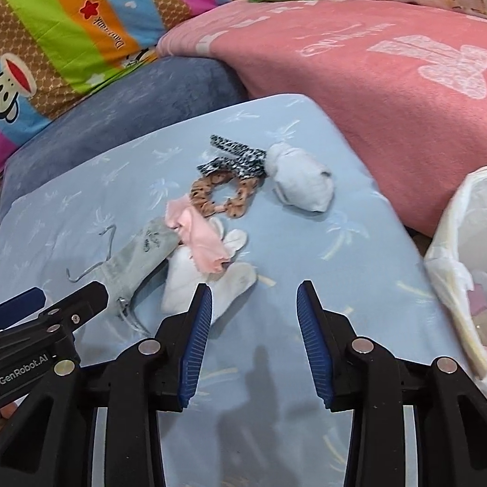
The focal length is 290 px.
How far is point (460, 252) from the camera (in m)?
0.302
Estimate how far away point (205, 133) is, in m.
0.403
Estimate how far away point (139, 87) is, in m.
0.719
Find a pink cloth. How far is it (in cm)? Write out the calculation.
Location: (193, 228)
Endpoints: (184, 243), (210, 225)
Size in pixels = sqrt((210 - 184)^2 + (243 - 225)^2) = 32 px
Physical size ≈ 2.8 cm
Distance from the camera = focal length * physical size / size in pixels = 290 * 2.8 / 32 = 25.4 cm
